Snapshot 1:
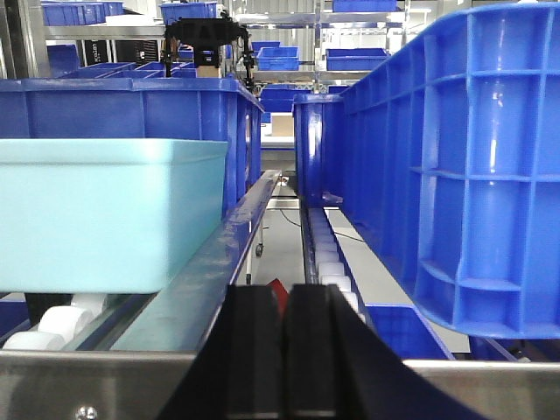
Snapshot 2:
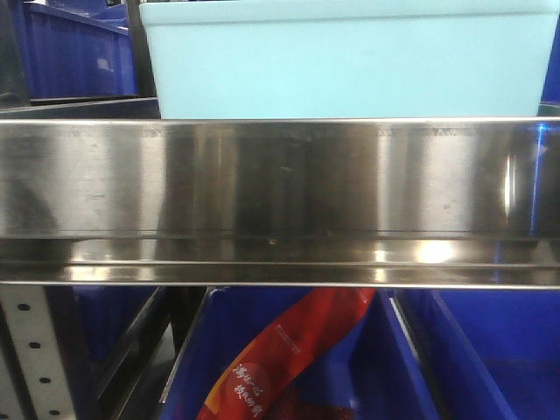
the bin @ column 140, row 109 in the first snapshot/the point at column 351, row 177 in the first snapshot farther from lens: The point at column 351, row 177 in the first snapshot
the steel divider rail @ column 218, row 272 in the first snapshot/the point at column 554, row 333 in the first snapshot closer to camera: The point at column 554, row 333 in the first snapshot
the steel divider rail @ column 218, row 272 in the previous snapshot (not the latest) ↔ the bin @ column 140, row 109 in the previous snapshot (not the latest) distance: 0.267 m
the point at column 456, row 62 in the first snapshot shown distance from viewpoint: 0.228 m
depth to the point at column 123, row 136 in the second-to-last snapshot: 0.523 m
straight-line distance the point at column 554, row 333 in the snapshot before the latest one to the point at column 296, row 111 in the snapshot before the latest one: 0.540 m
